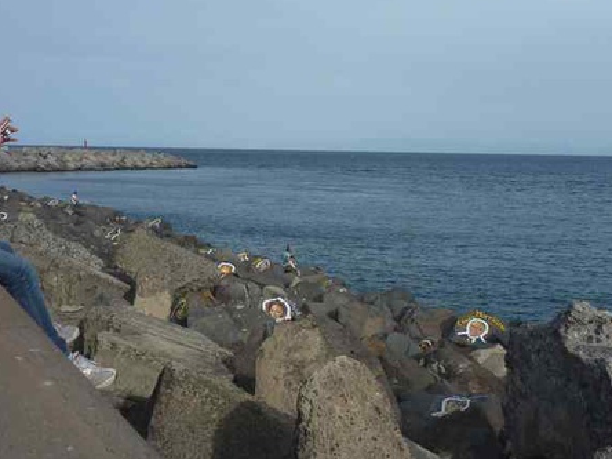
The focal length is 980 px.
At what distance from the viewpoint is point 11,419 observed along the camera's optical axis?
3.39 meters

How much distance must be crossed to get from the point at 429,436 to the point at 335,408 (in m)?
2.20

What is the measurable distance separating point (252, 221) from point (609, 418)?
101 feet

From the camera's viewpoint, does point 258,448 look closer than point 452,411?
Yes

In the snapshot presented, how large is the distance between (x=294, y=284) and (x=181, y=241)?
538 centimetres

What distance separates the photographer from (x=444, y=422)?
6.01 meters

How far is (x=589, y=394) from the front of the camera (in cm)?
462

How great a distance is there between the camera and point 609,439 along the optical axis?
4.44 meters

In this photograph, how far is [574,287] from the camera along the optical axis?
20794 millimetres

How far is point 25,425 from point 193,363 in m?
3.01

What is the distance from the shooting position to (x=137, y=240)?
10.2m

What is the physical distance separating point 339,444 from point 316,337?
5.99ft

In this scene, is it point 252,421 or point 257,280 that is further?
point 257,280

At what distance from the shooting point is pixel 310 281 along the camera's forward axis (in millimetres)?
16250

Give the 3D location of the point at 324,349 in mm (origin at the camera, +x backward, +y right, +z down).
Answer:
(-5745, 109, 694)

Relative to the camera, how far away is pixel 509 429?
5.17 metres

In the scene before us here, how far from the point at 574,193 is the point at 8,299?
57.5m

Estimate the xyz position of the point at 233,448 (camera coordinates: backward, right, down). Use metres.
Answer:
(-4.66, -0.34, 1.02)

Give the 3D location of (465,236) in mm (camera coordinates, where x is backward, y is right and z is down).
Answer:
(-30698, 4978, 212)

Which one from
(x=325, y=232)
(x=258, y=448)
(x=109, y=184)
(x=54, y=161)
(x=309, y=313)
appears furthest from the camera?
(x=54, y=161)

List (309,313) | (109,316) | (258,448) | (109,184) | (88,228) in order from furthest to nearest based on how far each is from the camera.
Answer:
1. (109,184)
2. (88,228)
3. (309,313)
4. (109,316)
5. (258,448)

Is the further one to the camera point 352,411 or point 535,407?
point 535,407

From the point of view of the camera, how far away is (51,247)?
1122 cm
